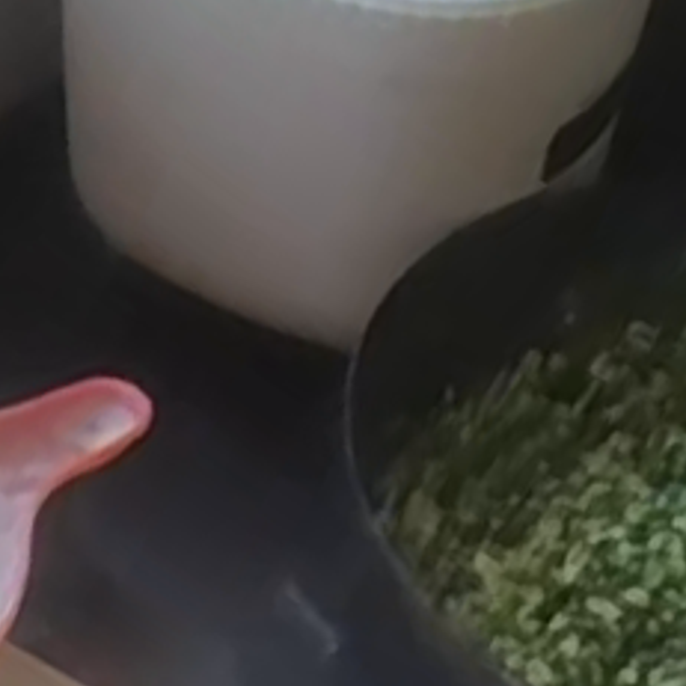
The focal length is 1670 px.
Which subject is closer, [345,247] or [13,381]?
[345,247]

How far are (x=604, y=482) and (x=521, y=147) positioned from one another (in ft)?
0.47

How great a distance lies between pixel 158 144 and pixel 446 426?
18.2 cm

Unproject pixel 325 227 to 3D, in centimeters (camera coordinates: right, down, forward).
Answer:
(-0.8, -4.9, 72.7)

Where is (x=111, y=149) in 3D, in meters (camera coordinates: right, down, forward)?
(-0.105, -0.088, 0.765)

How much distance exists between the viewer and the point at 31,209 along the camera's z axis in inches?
33.86

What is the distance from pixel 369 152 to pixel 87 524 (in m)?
0.31

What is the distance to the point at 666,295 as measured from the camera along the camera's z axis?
76.3 cm

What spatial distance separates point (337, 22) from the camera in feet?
2.13

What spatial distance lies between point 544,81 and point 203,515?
32.9 centimetres

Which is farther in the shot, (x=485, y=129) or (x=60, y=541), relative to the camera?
(x=60, y=541)

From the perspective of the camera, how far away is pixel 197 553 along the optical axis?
902 millimetres

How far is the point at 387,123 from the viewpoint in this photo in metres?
0.68

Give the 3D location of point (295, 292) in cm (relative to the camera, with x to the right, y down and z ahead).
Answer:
(-2.2, -2.2, 75.7)

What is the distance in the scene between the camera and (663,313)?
30.28 inches

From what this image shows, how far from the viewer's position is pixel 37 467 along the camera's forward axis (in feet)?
2.09

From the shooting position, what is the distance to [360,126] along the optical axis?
68.3cm

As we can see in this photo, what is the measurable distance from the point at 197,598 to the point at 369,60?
14.15 inches

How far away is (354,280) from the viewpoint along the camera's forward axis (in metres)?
0.75

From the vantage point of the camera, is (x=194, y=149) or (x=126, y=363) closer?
(x=194, y=149)
